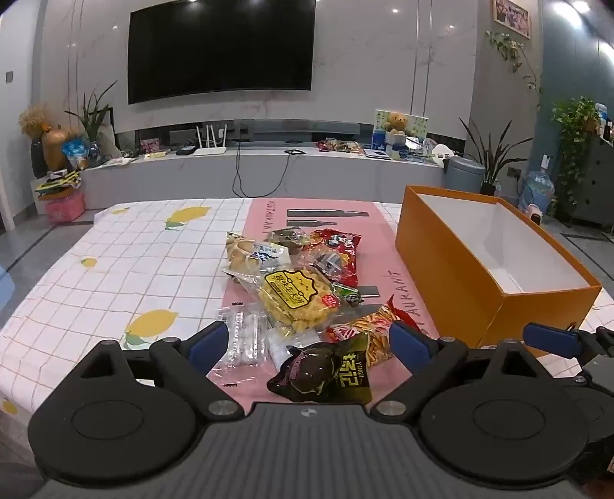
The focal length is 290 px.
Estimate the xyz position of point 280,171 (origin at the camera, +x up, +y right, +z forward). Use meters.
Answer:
(0.487, -0.160, 1.581)

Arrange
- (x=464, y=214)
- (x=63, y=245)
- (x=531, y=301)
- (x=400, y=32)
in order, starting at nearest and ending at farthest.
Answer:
(x=531, y=301) → (x=464, y=214) → (x=63, y=245) → (x=400, y=32)

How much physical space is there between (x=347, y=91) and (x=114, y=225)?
1581 mm

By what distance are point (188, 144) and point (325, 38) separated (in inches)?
43.47

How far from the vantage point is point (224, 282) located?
0.39 metres

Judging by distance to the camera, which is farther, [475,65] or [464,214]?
[475,65]

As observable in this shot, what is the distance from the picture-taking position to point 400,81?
5.063ft

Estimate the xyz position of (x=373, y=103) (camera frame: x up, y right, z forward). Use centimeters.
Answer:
(98.4, 41.6, 162.6)

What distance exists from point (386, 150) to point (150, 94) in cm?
156.9

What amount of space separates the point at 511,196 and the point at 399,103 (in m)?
1.32

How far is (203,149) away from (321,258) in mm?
1524

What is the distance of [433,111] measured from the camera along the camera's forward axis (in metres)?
1.65

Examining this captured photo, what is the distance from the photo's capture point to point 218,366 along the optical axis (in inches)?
10.57

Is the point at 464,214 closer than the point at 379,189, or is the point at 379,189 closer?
the point at 464,214

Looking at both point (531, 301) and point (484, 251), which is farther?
point (484, 251)

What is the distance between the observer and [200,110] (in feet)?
5.16

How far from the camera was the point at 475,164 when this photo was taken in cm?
143.8

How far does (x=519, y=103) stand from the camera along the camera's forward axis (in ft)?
5.12

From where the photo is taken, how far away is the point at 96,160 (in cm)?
148.6

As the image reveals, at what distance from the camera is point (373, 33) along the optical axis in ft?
4.48

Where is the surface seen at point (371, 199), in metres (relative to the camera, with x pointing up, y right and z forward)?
(0.354, 0.384, 1.702)

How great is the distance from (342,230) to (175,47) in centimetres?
166.3

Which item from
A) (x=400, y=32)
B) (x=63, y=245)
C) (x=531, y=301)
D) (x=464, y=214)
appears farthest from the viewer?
(x=400, y=32)
